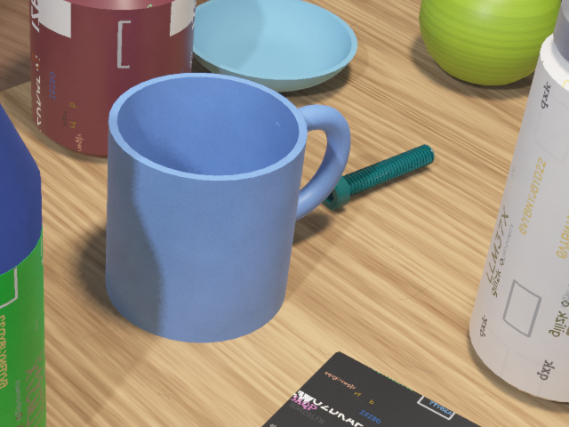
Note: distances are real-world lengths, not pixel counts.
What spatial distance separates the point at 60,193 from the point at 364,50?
0.21 metres

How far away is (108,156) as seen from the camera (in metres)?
0.44

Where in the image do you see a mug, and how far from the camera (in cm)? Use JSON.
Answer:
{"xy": [209, 227], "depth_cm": 42.2}

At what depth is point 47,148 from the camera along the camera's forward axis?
54.7 centimetres

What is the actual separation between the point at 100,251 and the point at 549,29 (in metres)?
0.26

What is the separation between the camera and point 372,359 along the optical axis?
0.46 m

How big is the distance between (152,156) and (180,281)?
6.4cm

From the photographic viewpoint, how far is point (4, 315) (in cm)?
33.6

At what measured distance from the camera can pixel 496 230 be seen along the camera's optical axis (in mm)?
435

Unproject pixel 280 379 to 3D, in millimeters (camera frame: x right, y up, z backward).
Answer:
(-1, -61, -443)

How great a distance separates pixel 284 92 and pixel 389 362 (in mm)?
197

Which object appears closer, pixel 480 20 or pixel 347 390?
pixel 347 390

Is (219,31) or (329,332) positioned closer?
(329,332)

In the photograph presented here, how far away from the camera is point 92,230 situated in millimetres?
502

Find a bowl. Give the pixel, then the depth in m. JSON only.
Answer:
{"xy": [272, 42], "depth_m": 0.641}

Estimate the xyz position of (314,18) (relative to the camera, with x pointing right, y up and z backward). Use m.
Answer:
(0.016, 0.104, -0.644)

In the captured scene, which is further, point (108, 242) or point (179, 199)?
point (108, 242)

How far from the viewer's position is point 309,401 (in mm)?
390

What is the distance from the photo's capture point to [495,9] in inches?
23.21
